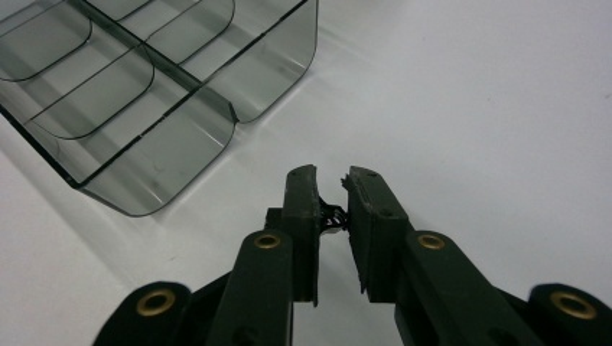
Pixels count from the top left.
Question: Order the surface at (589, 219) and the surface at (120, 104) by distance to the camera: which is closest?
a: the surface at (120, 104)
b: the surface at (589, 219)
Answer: b

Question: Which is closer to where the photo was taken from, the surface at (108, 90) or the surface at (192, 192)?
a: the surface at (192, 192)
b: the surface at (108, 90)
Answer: a

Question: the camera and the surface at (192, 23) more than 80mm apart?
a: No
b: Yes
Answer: b

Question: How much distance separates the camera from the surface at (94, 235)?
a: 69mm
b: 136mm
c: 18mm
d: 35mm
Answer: b

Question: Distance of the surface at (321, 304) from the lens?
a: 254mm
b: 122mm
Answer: b

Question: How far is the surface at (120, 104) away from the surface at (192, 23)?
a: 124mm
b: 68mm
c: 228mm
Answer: b

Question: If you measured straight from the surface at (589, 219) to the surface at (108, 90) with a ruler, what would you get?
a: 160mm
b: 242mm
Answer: b

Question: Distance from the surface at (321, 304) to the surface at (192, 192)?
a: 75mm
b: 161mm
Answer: a

